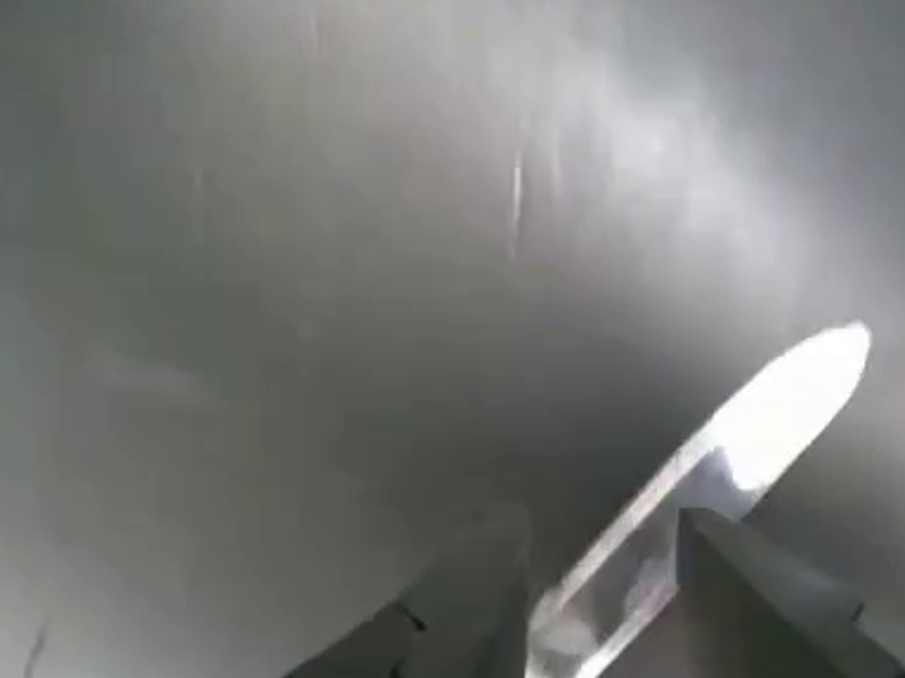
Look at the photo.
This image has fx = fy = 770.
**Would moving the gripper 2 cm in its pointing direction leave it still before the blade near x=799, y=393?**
Yes

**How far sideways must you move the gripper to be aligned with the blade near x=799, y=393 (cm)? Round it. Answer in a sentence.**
To line the gripper up with the blade near x=799, y=393, it needs to move 4 cm right.

